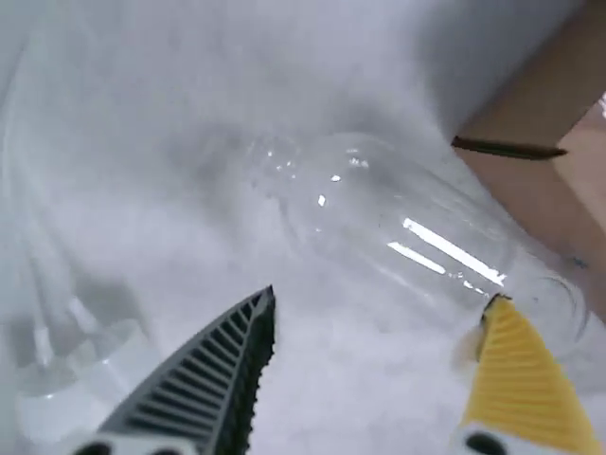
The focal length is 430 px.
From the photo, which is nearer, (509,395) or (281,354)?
(509,395)

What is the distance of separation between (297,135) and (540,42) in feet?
0.280

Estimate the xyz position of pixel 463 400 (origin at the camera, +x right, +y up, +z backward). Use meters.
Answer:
(0.065, -0.068, -0.174)

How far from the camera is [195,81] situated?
0.134 m

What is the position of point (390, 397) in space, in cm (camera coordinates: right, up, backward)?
(3.4, -6.6, -17.0)

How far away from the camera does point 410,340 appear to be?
16.4 centimetres

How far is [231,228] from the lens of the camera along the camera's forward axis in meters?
0.146

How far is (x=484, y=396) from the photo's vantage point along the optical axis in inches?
3.46

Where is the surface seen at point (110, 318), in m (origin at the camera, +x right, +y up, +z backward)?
(-0.067, -0.030, -0.150)

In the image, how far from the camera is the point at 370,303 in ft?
0.520

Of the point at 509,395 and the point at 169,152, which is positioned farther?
the point at 169,152

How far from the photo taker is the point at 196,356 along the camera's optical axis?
9.8 centimetres

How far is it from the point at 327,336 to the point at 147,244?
7.2 cm

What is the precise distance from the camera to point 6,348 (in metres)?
0.149

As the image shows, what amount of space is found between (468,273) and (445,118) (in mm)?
58

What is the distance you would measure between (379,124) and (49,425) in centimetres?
15.9

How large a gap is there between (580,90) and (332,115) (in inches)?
2.70

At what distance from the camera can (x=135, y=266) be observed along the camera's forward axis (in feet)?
0.479

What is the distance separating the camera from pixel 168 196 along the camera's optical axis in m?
0.141

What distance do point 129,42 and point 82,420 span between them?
13.2 centimetres
